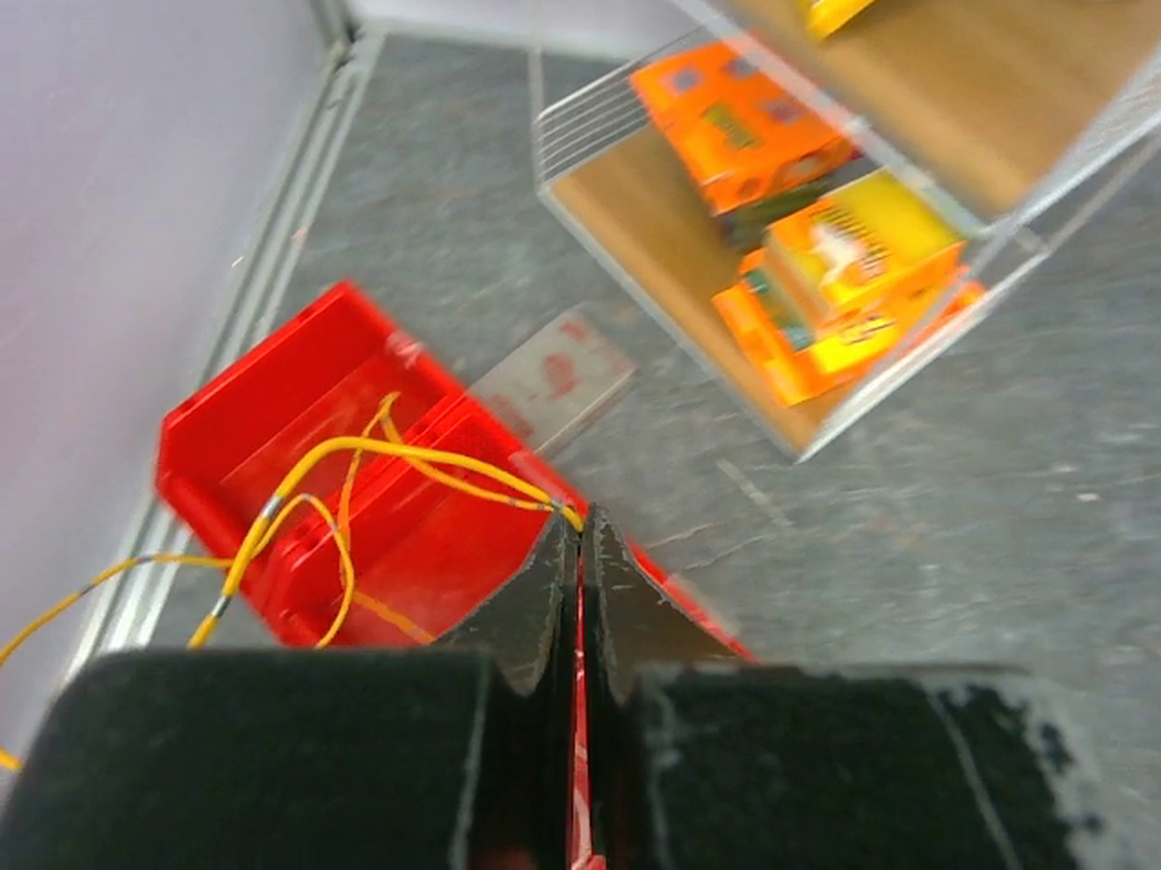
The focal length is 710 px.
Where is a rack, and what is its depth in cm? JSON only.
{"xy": [993, 104], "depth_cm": 28.5}
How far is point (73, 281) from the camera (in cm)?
43.8
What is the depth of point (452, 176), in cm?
58.8
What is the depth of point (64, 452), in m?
0.452
